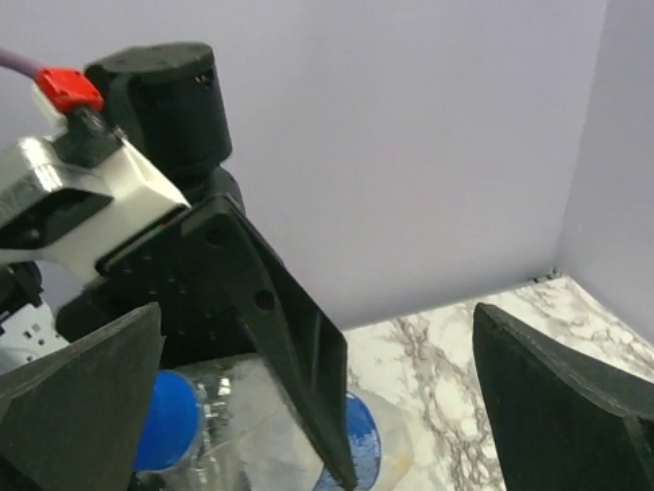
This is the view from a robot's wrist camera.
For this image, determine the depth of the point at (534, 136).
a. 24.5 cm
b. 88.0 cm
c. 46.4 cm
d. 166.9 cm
b
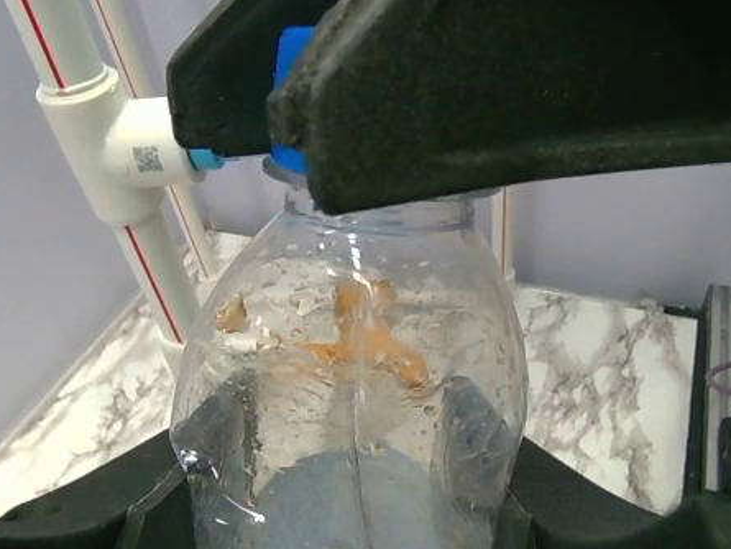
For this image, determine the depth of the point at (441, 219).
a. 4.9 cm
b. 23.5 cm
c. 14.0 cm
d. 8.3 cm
d
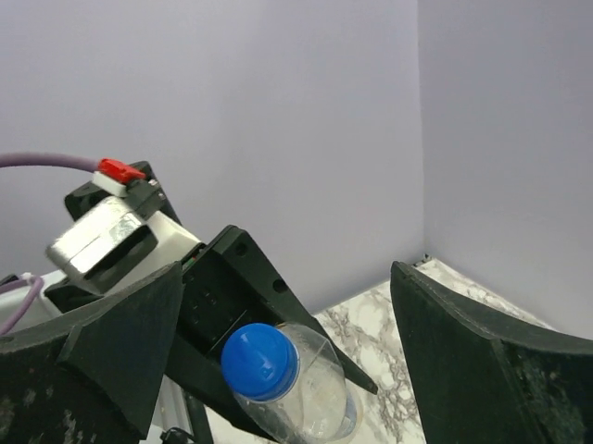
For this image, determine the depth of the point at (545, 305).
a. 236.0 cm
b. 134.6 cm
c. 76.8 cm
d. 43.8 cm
c
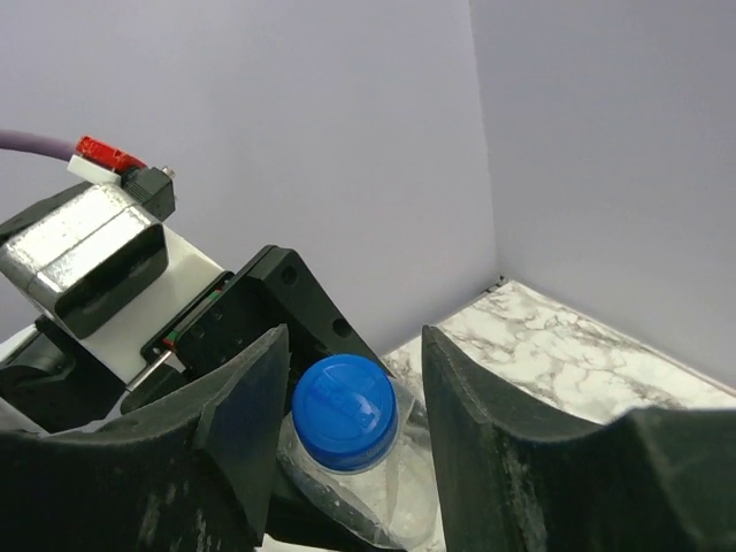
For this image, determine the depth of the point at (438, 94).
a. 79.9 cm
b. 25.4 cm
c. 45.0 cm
a
